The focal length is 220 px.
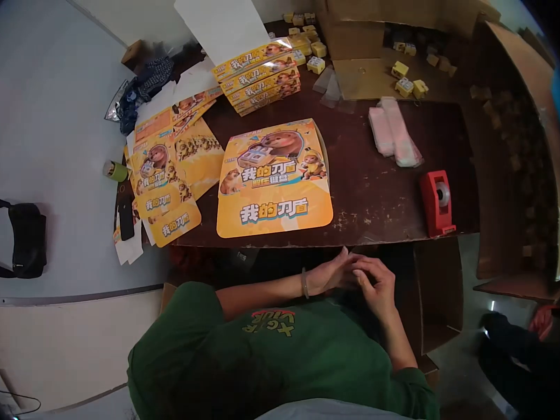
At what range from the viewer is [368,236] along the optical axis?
48.0 cm

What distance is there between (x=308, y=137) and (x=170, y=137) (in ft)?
1.533

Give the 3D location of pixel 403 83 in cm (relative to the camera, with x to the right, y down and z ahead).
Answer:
(36.0, -35.0, 45.7)

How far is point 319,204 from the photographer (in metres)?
0.335

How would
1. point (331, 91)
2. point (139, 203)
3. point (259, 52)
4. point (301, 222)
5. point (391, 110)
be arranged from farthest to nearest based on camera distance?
1. point (139, 203)
2. point (331, 91)
3. point (391, 110)
4. point (259, 52)
5. point (301, 222)

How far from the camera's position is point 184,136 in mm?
602

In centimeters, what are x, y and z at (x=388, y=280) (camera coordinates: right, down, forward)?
(20.7, 13.2, 35.4)

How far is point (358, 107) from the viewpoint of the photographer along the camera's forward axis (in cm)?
52.6

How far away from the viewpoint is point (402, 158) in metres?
0.462

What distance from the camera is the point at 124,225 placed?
0.638m

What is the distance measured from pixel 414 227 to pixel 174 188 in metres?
0.677

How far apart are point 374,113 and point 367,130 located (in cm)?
5.2

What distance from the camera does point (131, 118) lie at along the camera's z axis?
61.0cm

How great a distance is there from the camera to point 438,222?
1.283 ft

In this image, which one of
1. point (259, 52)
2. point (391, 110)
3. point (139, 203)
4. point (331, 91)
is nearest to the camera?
point (259, 52)

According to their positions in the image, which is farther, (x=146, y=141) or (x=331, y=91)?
(x=146, y=141)

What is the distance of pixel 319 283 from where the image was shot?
404 mm

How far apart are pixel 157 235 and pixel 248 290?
1.249 ft

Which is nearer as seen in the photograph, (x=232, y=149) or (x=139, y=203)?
(x=232, y=149)

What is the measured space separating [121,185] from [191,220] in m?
0.400

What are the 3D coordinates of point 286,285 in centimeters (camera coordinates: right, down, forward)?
(1.5, 15.7, 42.9)

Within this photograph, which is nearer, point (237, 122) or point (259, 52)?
point (259, 52)

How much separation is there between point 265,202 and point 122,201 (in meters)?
0.654
